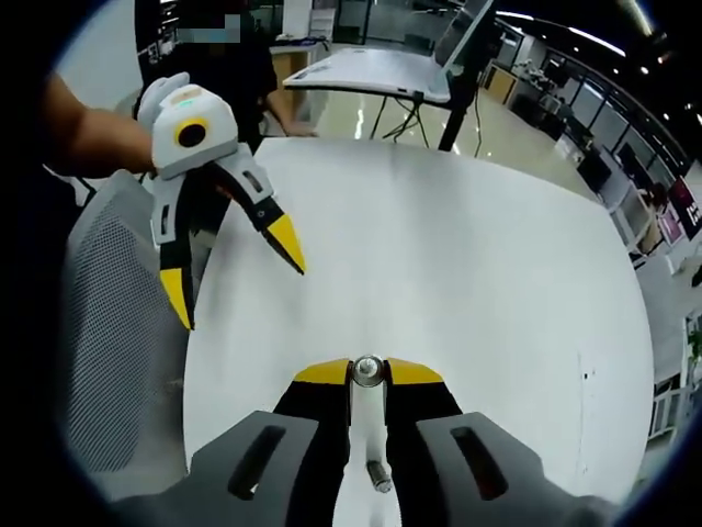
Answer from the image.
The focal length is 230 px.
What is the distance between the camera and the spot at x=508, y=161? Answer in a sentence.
It's 188.4 cm away.

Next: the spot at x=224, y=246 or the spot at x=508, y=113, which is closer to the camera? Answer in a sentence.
The spot at x=224, y=246 is closer to the camera.

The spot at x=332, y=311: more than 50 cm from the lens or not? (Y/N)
N

